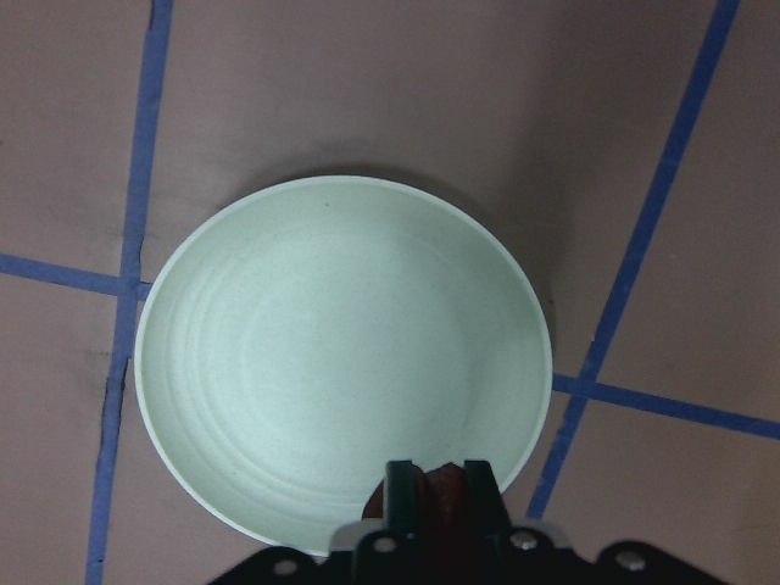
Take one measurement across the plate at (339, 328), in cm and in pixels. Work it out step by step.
Real size ≈ 19.6 cm
Edge pixels: (147, 424), (531, 286)
Apparent size = √((531 − 147)² + (424 − 286)²) = 408 px
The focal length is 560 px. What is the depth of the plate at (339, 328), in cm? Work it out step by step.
Distance = focal length × real size / apparent size = 560 × 19.6 / 408 = 26.9 cm
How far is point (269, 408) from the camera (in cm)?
29.8
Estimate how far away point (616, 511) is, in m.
0.324
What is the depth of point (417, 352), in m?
0.290
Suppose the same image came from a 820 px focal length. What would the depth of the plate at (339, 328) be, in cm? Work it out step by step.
Distance = focal length × real size / apparent size = 820 × 19.6 / 408 = 39.4 cm
